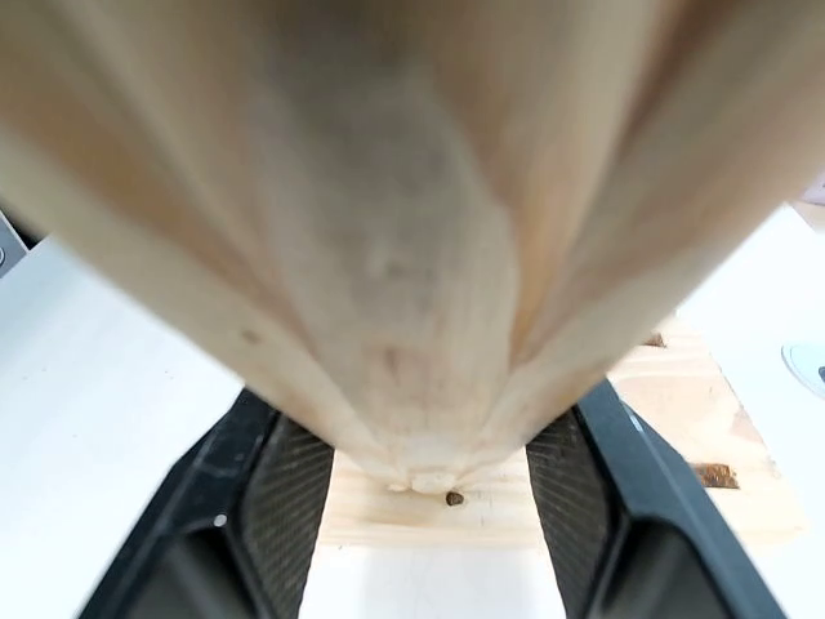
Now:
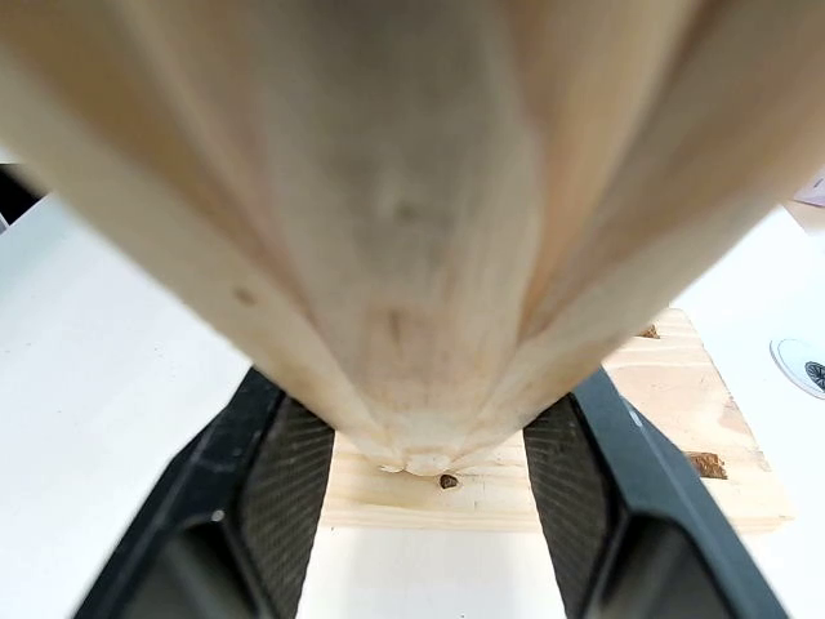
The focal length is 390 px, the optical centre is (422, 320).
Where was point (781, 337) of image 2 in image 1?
[792, 343]
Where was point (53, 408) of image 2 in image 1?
[71, 429]
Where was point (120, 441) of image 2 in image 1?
[136, 461]
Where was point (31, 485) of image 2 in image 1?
[51, 506]
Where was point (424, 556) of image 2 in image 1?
[434, 574]
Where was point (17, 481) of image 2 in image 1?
[38, 502]
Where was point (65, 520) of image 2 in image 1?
[84, 540]
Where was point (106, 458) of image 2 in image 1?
[123, 478]
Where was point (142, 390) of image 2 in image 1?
[156, 409]
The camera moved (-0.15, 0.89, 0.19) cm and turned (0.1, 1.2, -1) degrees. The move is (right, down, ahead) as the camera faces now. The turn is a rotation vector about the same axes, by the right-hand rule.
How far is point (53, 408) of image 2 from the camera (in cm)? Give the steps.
In image 1: (71, 429)
Lens distortion: small
Corrected for the turn = (71, 429) rotated by (-0.1, -1.2, 1) degrees = (54, 426)
Parallax in y = 426 − 408 = 18 px
Pixels from centre = 426 − 320 = 106 px
Depth = (focal length × move down − pixels from centre × move ahead) ÷ parallax = (390 × 0.89 − 106 × 0.19) ÷ 18 = (347.1 − 20.14) ÷ 18 = 326.96 ÷ 18 = 18.2 cm
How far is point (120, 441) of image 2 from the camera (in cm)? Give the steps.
In image 1: (136, 461)
Lens distortion: small
Corrected for the turn = (136, 461) rotated by (-0.1, -1.2, 1) degrees = (121, 459)
Parallax in y = 459 − 441 = 18 px
Pixels from centre = 459 − 320 = 139 px
Depth = (focal length × move down − pixels from centre × move ahead) ÷ parallax = (390 × 0.89 − 139 × 0.19) ÷ 18 = (347.1 − 26.41) ÷ 18 = 320.69 ÷ 18 = 17.8 cm
